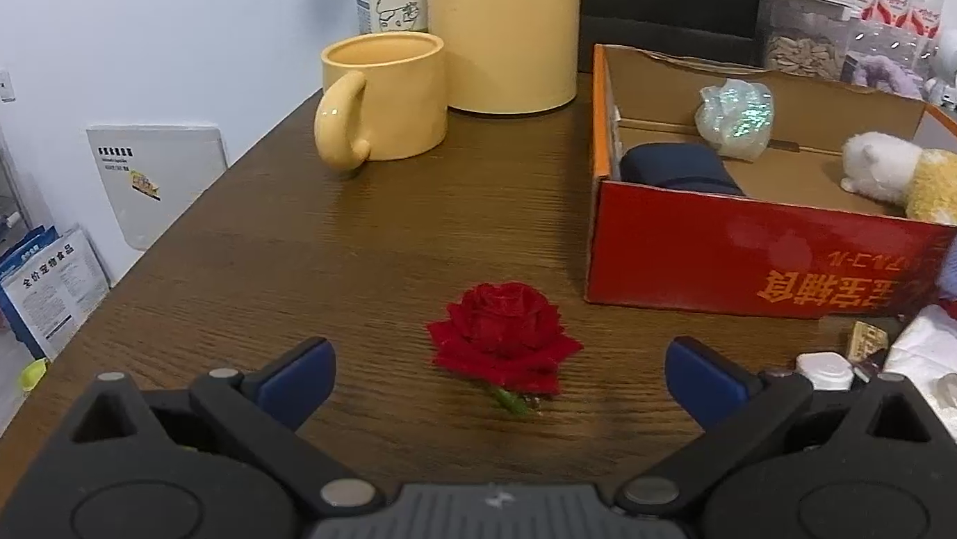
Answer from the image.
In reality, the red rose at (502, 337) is 5.4 centimetres wide.
